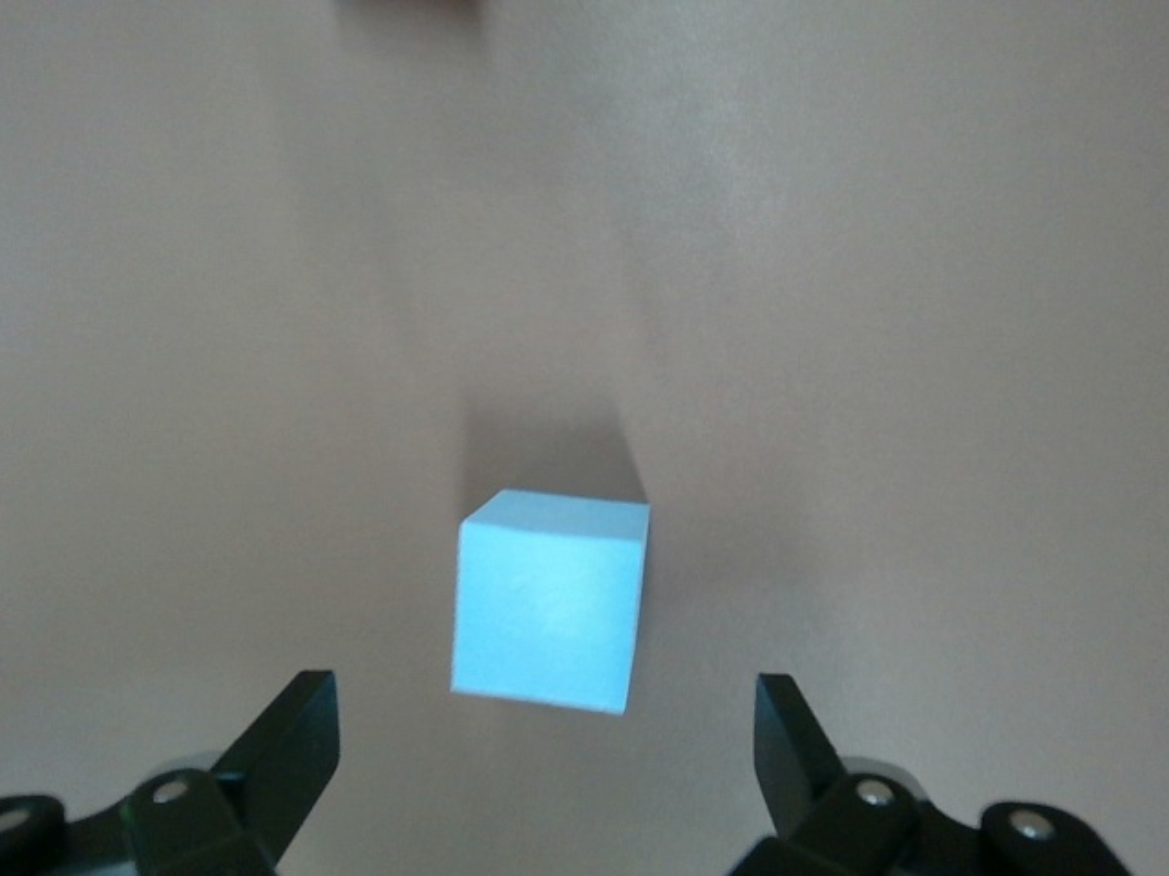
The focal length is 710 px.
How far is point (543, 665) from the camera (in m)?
0.237
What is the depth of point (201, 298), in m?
0.296
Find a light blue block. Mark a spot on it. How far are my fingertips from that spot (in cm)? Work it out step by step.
Where the fingertips would meet: pixel (545, 713), depth: about 16.4 cm
Light blue block: pixel (550, 564), depth: about 23.2 cm
Forward = object depth - fingertip depth = 23.2 - 16.4 = 6.8 cm
Right of the fingertips: about -0.3 cm
Down from the fingertips: about -2.3 cm
Distance = sqrt(forward^2 + right^2 + down^2) = sqrt(6.8^2 + (-0.3)^2 + (-2.3)^2) = 7.2 cm
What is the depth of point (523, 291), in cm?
27.9
